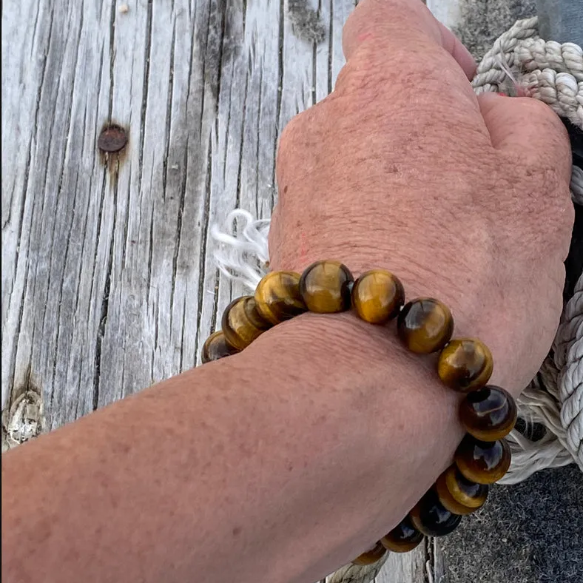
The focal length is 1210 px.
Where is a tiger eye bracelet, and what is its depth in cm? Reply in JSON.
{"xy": [417, 339], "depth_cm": 27.4}
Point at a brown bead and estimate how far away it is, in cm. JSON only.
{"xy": [425, 325], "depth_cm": 27.3}
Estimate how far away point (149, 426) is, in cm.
22.8
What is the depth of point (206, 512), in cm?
22.7
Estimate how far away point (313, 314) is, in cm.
28.3
